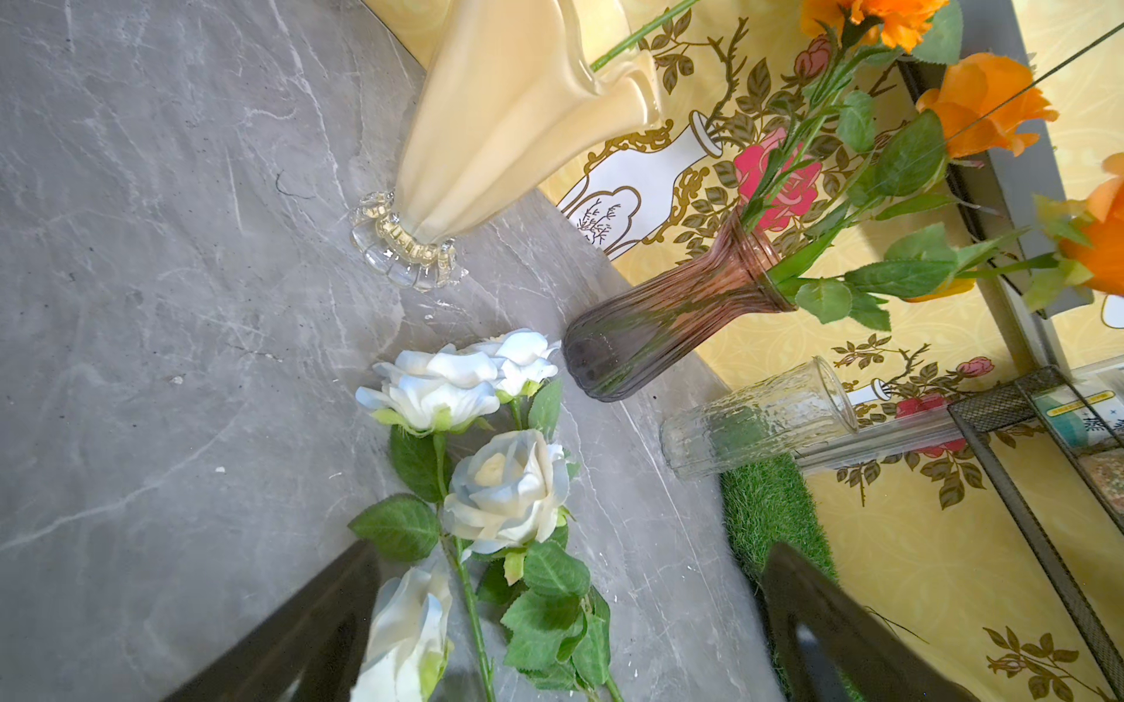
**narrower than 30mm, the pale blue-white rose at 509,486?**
Nope.

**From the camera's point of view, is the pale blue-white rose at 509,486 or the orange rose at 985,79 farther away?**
The orange rose.

